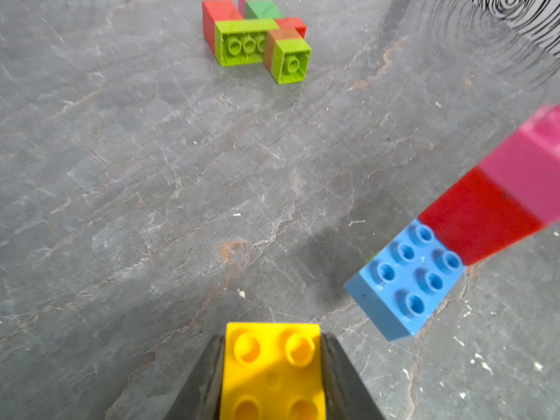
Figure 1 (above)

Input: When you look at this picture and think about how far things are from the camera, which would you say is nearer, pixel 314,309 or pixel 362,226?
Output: pixel 314,309
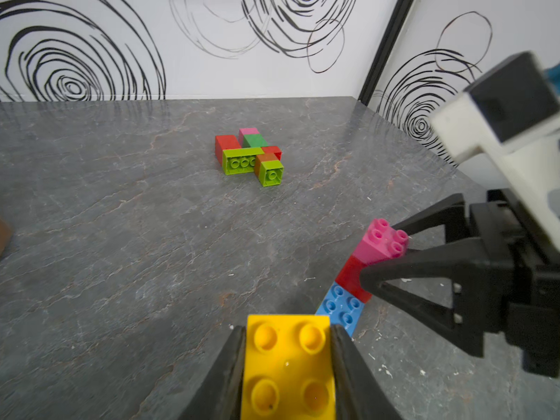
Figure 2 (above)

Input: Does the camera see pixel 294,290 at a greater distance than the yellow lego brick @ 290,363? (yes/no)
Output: yes
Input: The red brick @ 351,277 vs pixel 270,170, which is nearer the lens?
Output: the red brick @ 351,277
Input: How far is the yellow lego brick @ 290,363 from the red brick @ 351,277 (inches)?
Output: approx. 5.1 inches
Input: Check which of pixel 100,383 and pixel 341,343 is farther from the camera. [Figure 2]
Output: pixel 100,383
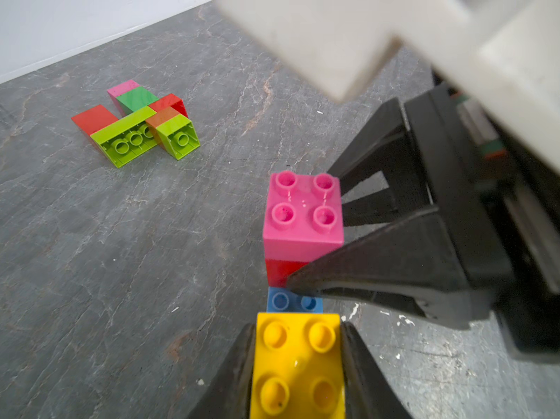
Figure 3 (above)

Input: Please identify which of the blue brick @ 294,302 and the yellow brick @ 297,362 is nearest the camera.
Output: the yellow brick
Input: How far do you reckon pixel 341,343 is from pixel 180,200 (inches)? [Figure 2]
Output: approx. 11.5 inches
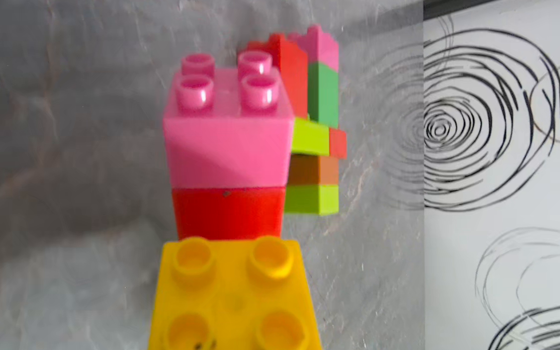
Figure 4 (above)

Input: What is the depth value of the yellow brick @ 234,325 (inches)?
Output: approx. 2.6 inches
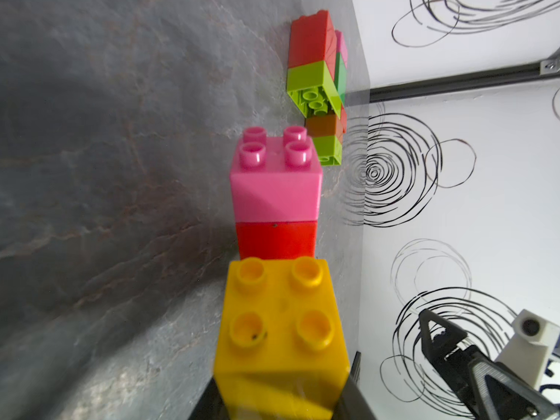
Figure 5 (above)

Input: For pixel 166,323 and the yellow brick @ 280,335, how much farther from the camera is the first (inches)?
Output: approx. 1.5 inches
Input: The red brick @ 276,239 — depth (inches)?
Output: approx. 4.0 inches
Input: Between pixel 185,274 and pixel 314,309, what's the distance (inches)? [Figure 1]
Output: approx. 3.3 inches
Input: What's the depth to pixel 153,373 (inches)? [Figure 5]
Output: approx. 4.0 inches
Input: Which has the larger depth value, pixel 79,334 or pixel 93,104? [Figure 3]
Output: pixel 93,104
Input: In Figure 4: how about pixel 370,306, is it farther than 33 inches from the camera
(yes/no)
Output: no
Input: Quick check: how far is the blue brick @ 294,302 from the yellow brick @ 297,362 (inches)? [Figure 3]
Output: approx. 1.6 inches
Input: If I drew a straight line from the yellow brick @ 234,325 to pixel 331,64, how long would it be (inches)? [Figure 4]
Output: approx. 8.5 inches
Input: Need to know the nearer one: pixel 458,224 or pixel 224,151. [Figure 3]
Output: pixel 458,224
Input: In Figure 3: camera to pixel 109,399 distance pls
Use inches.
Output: approx. 6.4 inches
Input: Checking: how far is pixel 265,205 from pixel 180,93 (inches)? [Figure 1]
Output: approx. 5.2 inches
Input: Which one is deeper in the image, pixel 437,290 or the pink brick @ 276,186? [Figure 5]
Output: pixel 437,290
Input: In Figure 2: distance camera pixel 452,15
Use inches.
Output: approx. 22.6 inches
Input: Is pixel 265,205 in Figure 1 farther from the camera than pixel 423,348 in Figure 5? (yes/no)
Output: no
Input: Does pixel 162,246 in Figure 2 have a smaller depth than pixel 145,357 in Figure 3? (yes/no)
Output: no
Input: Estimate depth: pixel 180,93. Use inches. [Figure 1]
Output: approx. 9.5 inches
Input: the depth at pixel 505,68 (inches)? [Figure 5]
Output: approx. 24.3 inches
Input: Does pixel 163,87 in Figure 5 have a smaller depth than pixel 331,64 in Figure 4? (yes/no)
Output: yes
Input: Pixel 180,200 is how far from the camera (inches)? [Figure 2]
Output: approx. 12.7 inches
